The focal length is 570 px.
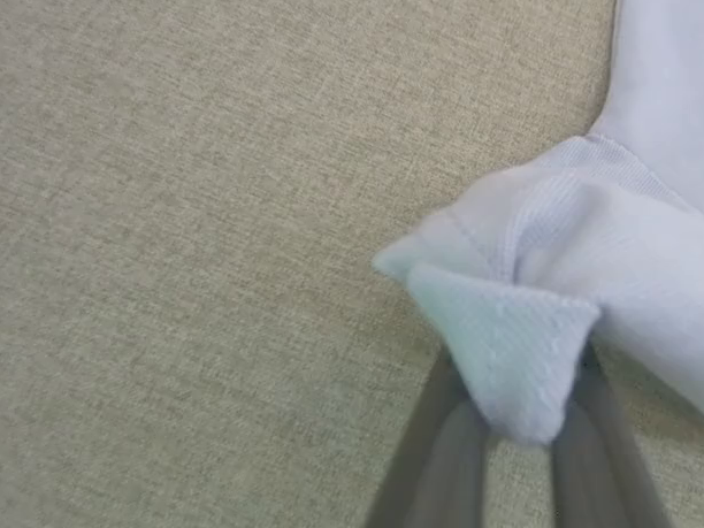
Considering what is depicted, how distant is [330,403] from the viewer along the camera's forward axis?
5.88 inches

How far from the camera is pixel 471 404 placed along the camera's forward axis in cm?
7.3

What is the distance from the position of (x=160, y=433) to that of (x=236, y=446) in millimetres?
18

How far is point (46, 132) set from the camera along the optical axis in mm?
172

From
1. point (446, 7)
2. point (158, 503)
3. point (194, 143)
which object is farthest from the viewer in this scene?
point (446, 7)

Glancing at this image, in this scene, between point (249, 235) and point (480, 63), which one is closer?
point (249, 235)

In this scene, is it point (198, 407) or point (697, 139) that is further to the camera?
point (697, 139)

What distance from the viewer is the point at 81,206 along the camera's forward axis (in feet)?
0.54

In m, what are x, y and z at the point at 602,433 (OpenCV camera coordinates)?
(0.030, 0.021, 0.064)

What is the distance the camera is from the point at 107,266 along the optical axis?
0.16m

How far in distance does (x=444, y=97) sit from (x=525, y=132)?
0.03 m

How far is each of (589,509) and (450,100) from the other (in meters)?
0.14

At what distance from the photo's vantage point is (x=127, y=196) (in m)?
0.17

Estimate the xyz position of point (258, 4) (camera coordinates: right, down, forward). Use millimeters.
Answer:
(-29, -84, 188)

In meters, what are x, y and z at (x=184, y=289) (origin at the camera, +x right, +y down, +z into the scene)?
(-0.041, 0.006, 0.158)

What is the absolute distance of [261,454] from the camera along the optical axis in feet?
0.48

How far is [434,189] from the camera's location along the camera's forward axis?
0.548 ft

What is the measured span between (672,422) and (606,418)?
0.335 ft

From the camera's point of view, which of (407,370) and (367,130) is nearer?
(407,370)

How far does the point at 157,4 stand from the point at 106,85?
33 millimetres

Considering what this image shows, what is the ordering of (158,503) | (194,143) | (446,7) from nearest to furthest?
(158,503) < (194,143) < (446,7)

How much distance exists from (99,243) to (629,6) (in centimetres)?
19.9

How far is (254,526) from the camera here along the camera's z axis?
0.14 m
